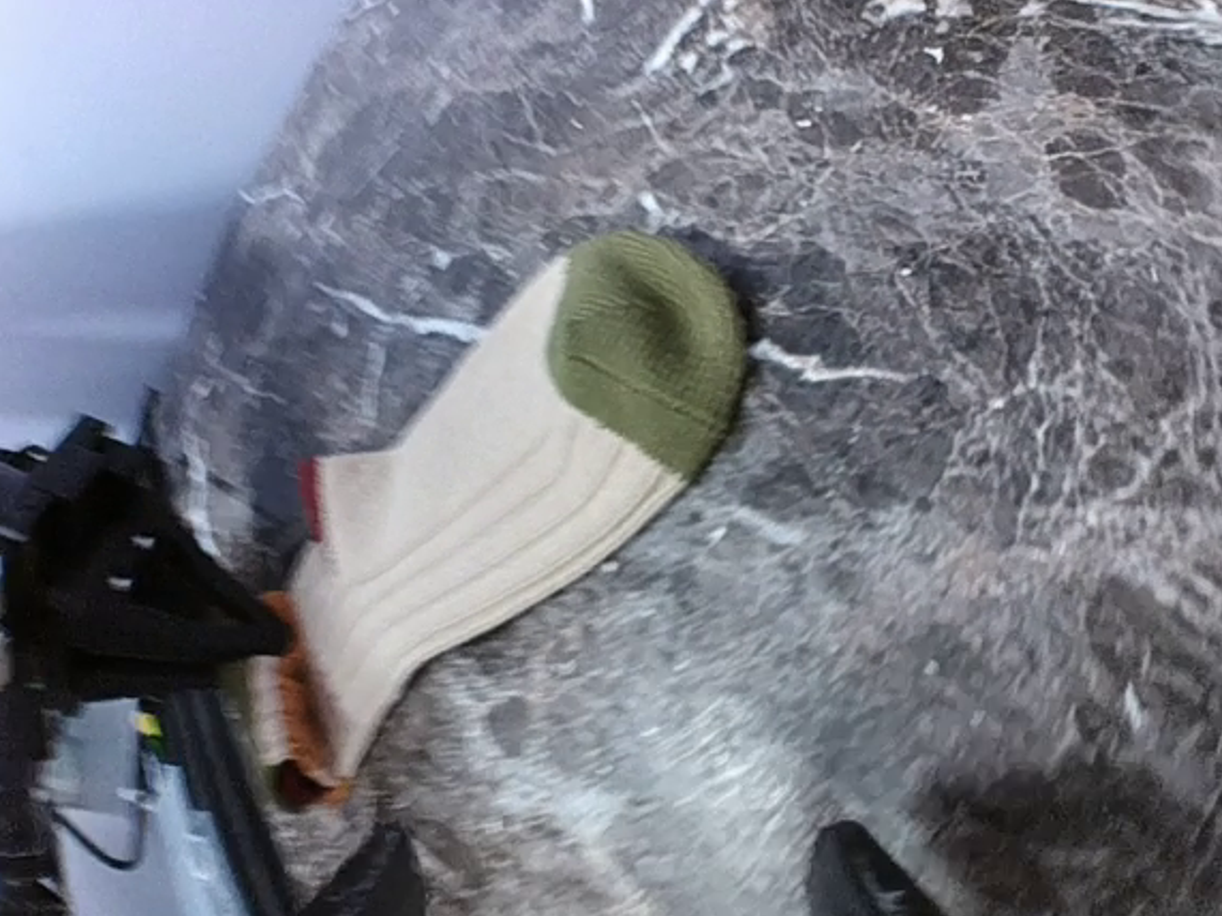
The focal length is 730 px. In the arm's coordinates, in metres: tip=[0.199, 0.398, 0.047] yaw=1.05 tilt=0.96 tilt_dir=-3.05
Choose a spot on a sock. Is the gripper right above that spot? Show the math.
Sock: pixel (589, 403)
Going straight down, the gripper lands at: (766, 819)
Offset right in the picture ≈ -0.037 m
Offset up in the picture ≈ 0.088 m
Picture right, in the arm's axes = (cos(yaw), sin(yaw)) = (cos(1.05), sin(1.05)) = (0.498, 0.867)
Picture up, in the arm's axes = (-sin(yaw), cos(yaw)) = (-0.867, 0.498)
Move = offset right × picture right + offset up × picture up = -0.037 × (0.498, 0.867) + 0.088 × (-0.867, 0.498) = (-0.095, 0.012) m
Goal = tip + move = (0.199, 0.398) + (-0.095, 0.012) = (0.104, 0.410) m
Distance to move = √((-0.095)² + 0.012²) = 0.096 m
Lined up (within 0.02 m)? 0.096 ≥ 0.02, so no
